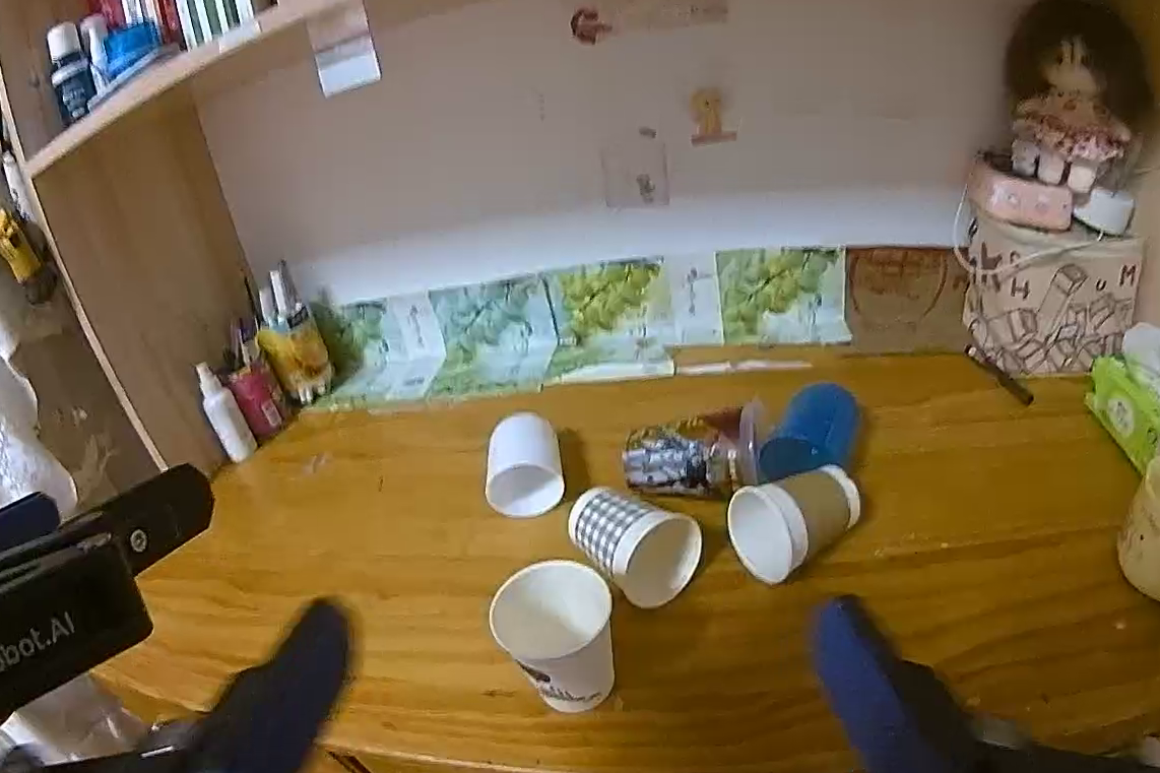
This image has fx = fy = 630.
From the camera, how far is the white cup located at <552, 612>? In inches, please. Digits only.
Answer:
14.6
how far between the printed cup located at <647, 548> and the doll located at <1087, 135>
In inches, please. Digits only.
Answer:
23.4
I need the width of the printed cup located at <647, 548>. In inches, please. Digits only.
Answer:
2.4
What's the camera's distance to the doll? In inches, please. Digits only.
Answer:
16.7
